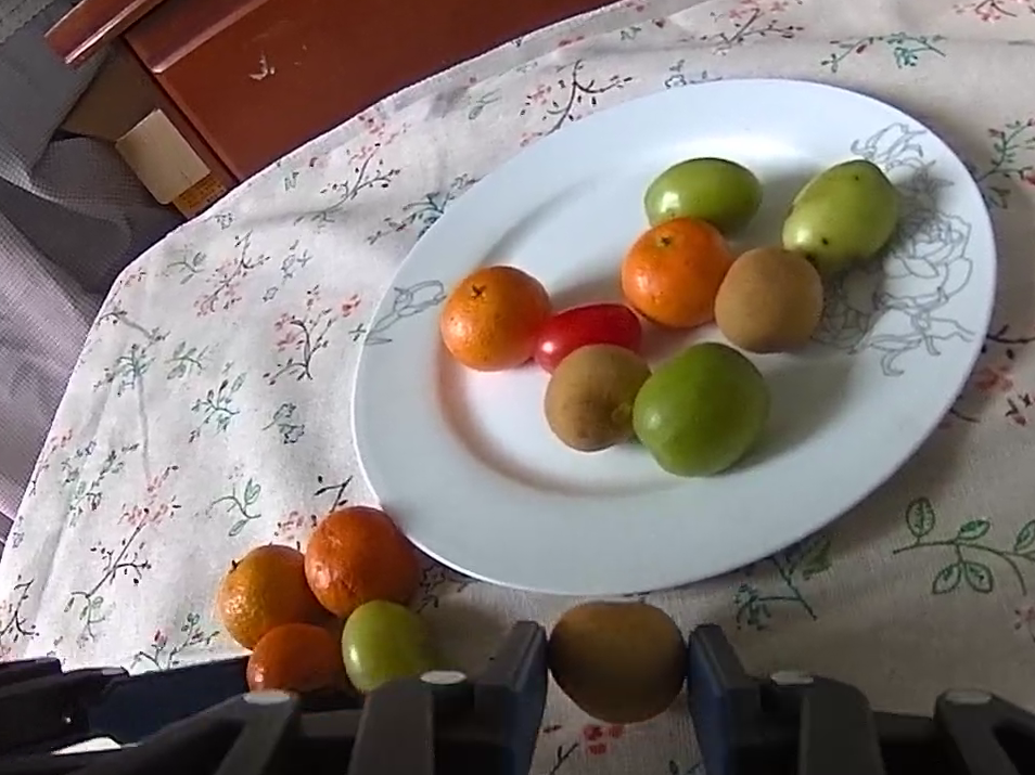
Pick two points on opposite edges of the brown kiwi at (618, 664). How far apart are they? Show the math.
Physical size ~ 2.2 cm
Endpoints: (618, 602), (618, 725)
Size in pixels = 725 - 602 = 123 px
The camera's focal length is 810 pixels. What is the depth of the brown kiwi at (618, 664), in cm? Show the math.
Depth = focal length * physical size / size in pixels = 810 * 2.2 / 123 = 14.5 cm
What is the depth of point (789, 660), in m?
0.170
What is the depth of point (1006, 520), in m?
0.165
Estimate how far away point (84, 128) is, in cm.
51.2
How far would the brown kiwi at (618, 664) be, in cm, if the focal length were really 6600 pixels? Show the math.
Depth = focal length * physical size / size in pixels = 6600 * 2.2 / 123 = 118.0 cm
